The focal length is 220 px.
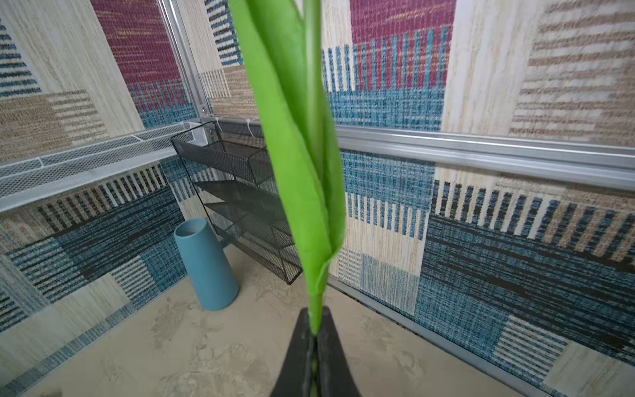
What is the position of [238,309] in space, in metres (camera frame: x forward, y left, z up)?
(0.559, 0.189, -0.267)

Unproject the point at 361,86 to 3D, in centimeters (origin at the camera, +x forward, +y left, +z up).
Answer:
(35.6, -7.6, 16.3)

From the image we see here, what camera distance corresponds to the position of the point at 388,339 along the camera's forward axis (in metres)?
0.458

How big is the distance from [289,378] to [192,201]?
766 millimetres

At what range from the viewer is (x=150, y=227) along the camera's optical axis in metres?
0.644

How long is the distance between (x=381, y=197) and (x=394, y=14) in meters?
0.266

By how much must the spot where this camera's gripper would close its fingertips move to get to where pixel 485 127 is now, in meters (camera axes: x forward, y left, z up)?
(0.188, -0.218, 0.132)

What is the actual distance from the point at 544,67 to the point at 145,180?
80.0 centimetres

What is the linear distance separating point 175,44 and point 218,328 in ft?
2.243

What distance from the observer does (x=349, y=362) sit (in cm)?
43.3

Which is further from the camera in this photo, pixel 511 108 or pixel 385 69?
pixel 385 69

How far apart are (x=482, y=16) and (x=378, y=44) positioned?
0.118 m

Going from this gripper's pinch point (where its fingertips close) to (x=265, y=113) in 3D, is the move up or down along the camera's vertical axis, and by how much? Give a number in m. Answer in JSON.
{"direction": "up", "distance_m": 0.073}

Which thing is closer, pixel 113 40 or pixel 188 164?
pixel 113 40

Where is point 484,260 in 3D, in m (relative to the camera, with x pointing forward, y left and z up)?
(0.361, -0.276, -0.098)

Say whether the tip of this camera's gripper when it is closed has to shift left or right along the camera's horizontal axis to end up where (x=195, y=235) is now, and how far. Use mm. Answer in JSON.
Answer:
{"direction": "left", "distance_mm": 251}

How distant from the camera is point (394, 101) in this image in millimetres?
336

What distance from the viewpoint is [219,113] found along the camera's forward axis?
0.645 meters

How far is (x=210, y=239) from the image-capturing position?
505 millimetres

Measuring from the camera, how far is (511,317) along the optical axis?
370 millimetres

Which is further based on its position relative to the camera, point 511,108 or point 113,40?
point 113,40

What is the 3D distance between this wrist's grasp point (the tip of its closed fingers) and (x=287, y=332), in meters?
0.469

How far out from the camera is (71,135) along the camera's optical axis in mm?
487

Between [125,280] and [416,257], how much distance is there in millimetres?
757

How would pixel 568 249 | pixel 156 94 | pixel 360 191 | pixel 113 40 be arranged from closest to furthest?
pixel 568 249
pixel 360 191
pixel 113 40
pixel 156 94

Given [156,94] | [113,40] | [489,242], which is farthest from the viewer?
[156,94]

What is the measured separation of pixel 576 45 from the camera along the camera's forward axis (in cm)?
21.1
